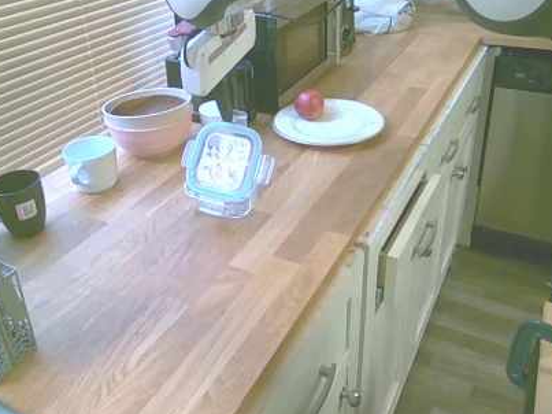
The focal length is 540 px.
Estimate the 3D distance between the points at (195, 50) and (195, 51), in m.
0.002
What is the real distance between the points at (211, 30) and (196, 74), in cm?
7.2
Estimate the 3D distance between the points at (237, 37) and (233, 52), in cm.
2.7
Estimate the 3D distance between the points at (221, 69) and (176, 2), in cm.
19.2
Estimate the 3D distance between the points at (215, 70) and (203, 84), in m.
0.040
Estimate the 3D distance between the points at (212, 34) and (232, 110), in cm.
15.5
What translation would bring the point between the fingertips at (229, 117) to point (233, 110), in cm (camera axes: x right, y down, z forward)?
0.7, -1.1, -1.6
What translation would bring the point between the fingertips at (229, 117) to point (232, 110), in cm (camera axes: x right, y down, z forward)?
0.5, -1.1, -2.1
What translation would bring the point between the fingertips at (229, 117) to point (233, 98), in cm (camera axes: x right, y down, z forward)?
0.8, -3.1, -2.5
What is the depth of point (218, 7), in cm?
64.1
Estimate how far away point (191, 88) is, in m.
0.805
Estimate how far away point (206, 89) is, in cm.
81.1
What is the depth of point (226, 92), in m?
0.889
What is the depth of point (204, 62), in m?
0.793
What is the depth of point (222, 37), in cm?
82.4
